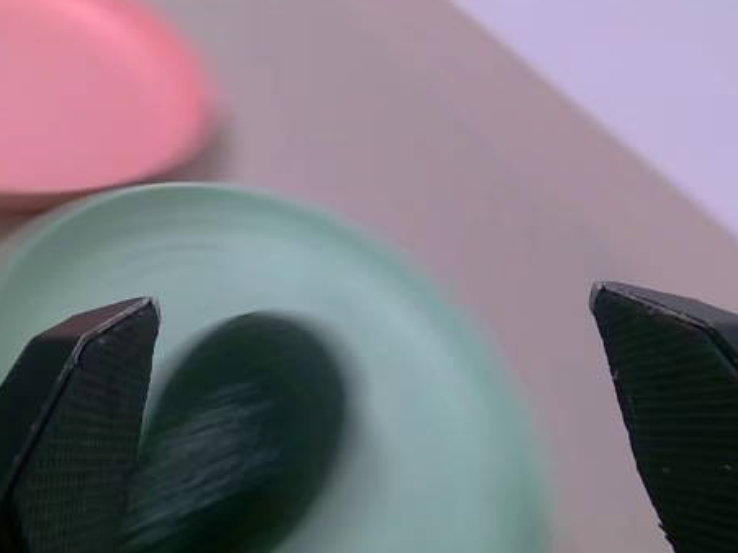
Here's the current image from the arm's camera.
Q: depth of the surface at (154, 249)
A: ~23.5 cm
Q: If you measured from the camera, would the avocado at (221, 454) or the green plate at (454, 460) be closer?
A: The avocado
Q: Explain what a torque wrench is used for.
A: A torque wrench is used to tighten bolts or nuts to a set amount of torque.
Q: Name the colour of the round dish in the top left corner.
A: The dish in the top left corner is pink.
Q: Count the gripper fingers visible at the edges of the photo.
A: Two
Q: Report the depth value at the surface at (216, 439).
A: ~15.6 cm
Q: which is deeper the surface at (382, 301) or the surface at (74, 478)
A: The surface at (382, 301)
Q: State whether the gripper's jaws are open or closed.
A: Open
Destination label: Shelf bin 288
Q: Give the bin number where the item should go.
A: Bin 288
